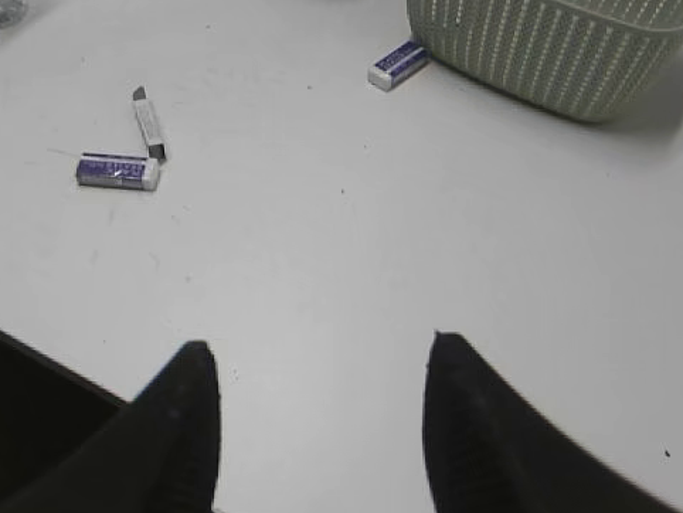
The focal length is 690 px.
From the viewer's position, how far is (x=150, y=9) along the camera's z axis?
556 mm

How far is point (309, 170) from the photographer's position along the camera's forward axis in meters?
0.461

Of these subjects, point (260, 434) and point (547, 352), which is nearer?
point (260, 434)

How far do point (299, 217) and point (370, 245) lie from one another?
4.9 centimetres

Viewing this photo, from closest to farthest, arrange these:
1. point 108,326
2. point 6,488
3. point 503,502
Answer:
1. point 503,502
2. point 108,326
3. point 6,488

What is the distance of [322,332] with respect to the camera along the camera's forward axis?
387 millimetres

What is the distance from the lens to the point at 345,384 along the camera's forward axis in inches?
14.55

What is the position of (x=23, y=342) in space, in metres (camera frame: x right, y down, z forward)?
(-0.172, 0.046, 0.376)

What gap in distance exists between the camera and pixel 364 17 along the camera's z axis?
0.564 meters

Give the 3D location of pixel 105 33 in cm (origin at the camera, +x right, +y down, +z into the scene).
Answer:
(-18.2, -17.2, 53.5)

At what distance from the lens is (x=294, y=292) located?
0.402 meters

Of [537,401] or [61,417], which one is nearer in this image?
[537,401]

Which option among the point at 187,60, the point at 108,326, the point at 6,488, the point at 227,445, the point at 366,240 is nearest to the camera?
the point at 227,445

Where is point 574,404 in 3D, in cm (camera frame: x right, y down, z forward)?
(12.2, 7.8, 36.9)

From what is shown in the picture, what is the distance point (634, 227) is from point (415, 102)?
17.3 centimetres

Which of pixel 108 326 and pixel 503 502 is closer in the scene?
pixel 503 502

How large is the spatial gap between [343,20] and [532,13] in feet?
0.553

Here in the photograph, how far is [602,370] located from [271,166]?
0.781 ft

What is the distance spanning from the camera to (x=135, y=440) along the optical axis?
0.278 feet

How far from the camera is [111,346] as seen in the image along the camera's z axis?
1.237ft

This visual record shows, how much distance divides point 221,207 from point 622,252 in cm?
25.0

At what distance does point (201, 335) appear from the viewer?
15.10 inches

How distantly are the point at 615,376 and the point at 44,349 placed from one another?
0.308 m
